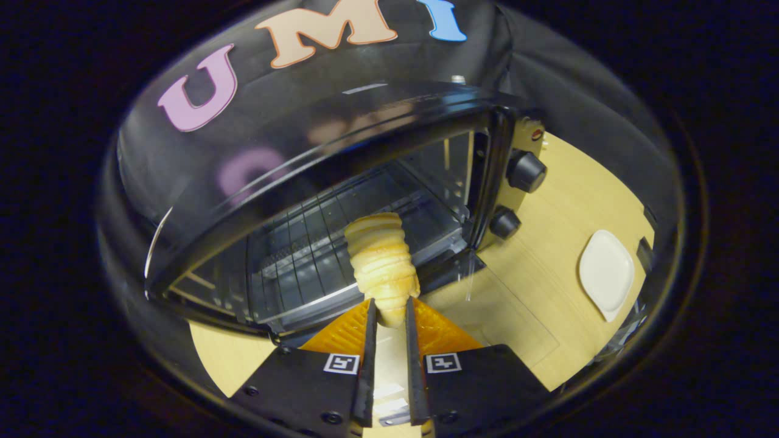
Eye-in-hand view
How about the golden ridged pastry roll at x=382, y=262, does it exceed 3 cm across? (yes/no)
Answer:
yes
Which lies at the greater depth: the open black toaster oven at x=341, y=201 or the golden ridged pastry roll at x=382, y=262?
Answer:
The open black toaster oven, it's more distant.
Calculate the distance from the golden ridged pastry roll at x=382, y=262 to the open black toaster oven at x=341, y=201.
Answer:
I'd say 17.8 cm.
